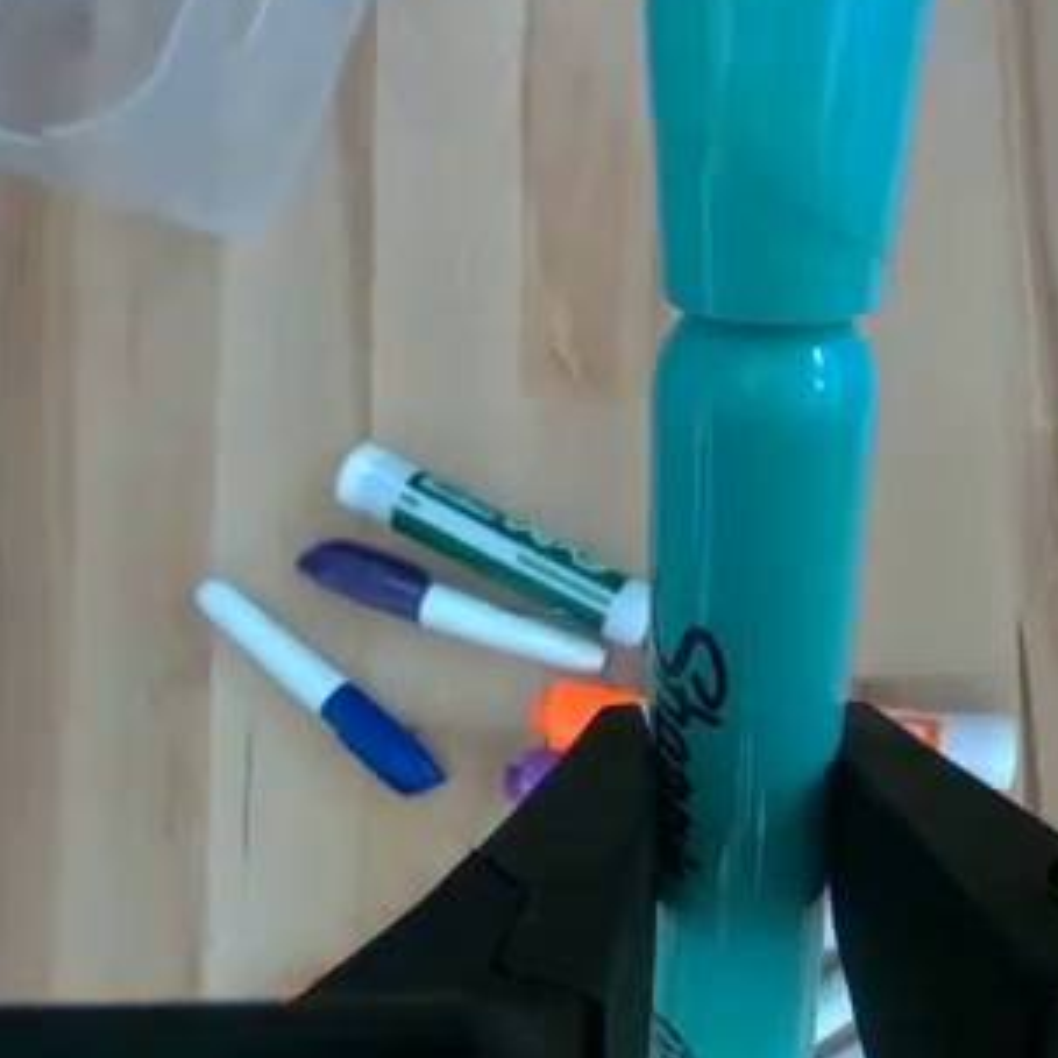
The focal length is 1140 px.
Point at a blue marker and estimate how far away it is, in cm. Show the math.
Location: (371, 735)
Edge pixels: (206, 583), (430, 788)
Size in pixels = √((430 - 206)² + (788 - 583)²) = 304 px
Actual size ≈ 8.5 cm
Distance = focal length × actual size / size in pixels = 1140 × 8.5 / 304 = 31.9 cm
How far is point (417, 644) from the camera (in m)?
0.313
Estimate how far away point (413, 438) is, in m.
0.320
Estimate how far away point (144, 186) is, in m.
0.306
